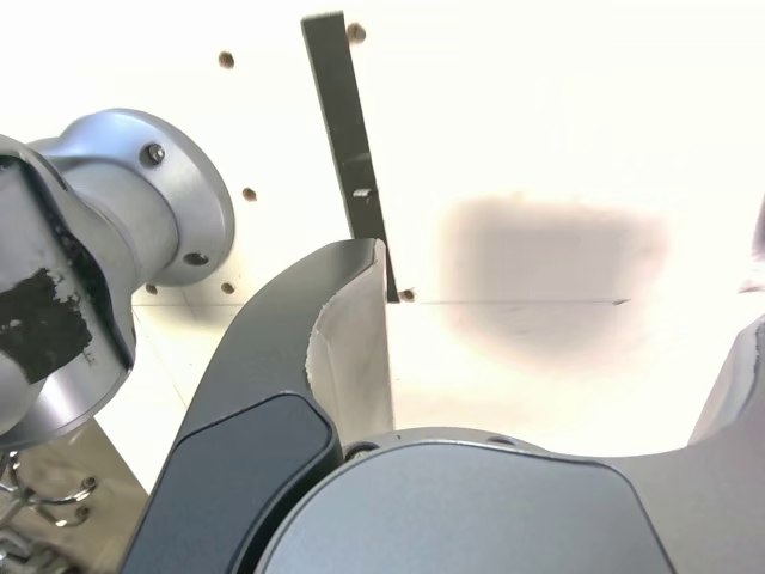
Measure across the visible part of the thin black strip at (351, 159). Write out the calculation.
Physical size ≈ 1.9 cm
Edges: (335, 164), (371, 155)
Apparent size = sqrt((371 - 335)^2 + (164 - 155)^2) = 37 px
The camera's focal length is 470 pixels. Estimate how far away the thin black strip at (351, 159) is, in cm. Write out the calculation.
Depth = focal length * physical size / apparent size = 470 * 1.9 / 37 = 24.1 cm
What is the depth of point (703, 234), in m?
0.214
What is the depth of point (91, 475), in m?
2.051
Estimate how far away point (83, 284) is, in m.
0.196
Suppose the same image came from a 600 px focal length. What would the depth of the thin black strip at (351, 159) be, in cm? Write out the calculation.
Depth = focal length * physical size / apparent size = 600 * 1.9 / 37 = 30.8 cm
